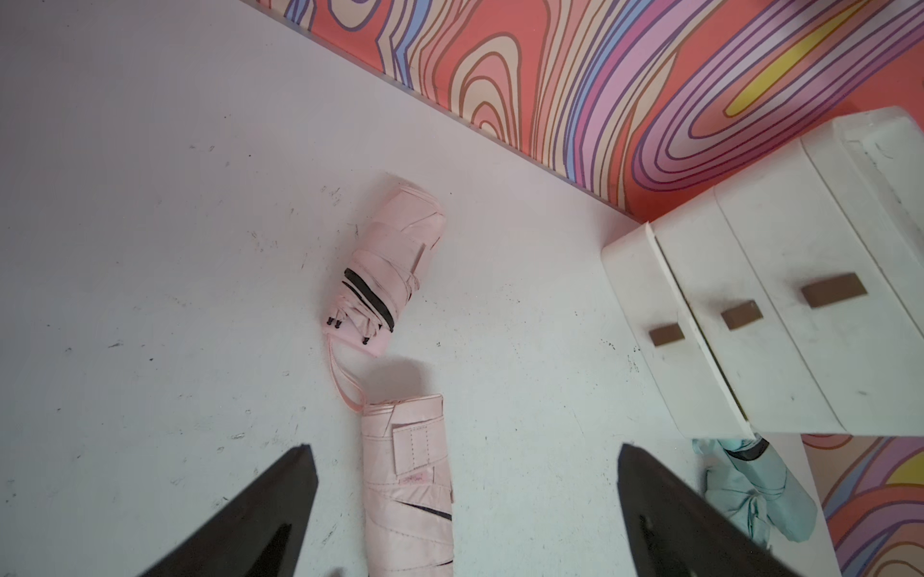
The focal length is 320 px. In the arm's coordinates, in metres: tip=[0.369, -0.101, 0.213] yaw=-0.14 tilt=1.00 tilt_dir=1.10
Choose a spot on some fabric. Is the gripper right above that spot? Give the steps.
Fabric: at (405, 451)
Spot straight below the gripper: (350, 456)
Error right in the image ≈ 0.031 m
Error up in the image ≈ 0.003 m
Image right, in the arm's axes = (cos(yaw), sin(yaw)) = (cos(-0.14), sin(-0.14)) = (0.990, -0.140)
Image up, in the arm's axes = (-sin(yaw), cos(yaw)) = (0.140, 0.990)
Move = error right × image right + error up × image up = 0.031 × (0.990, -0.140) + 0.003 × (0.140, 0.990) = (0.031, -0.001) m
New position = tip + move = (0.369, -0.101) + (0.031, -0.001) = (0.400, -0.102) m
Distance to move = √(0.031² + (-0.001)²) = 0.031 m
Lined up (within 0.02 m)? 0.031 ≥ 0.02, so no
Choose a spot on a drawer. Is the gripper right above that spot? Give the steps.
Drawer: at (704, 409)
Spot straight below the gripper: (350, 456)
Error right in the image ≈ 0.413 m
Error up in the image ≈ 0.045 m
Image right, in the arm's axes = (cos(yaw), sin(yaw)) = (cos(-0.14), sin(-0.14)) = (0.990, -0.140)
Image up, in the arm's axes = (-sin(yaw), cos(yaw)) = (0.140, 0.990)
Move = error right × image right + error up × image up = 0.413 × (0.990, -0.140) + 0.045 × (0.140, 0.990) = (0.415, -0.013) m
New position = tip + move = (0.369, -0.101) + (0.415, -0.013) = (0.784, -0.114) m
Distance to move = √(0.415² + (-0.013)²) = 0.415 m
Lined up (within 0.02 m)? 0.415 ≥ 0.02, so no
